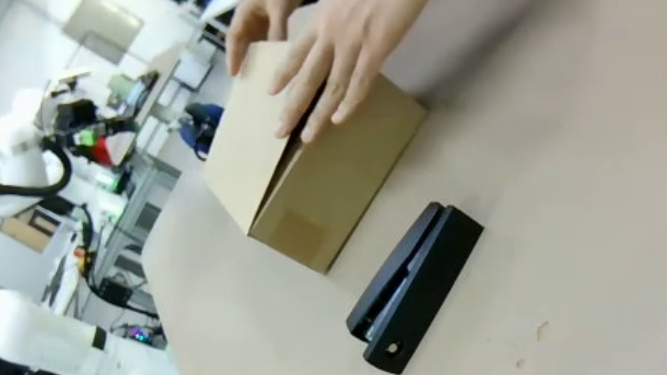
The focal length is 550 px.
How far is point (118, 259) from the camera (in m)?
2.491
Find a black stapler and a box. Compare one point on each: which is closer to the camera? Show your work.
Black stapler: at (401, 301), depth ~ 36.2 cm
Box: at (297, 196), depth ~ 47.4 cm
Compare the depths: 36.2 < 47.4
Closer to the camera: black stapler
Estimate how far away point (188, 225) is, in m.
0.945
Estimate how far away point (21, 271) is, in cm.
546.5
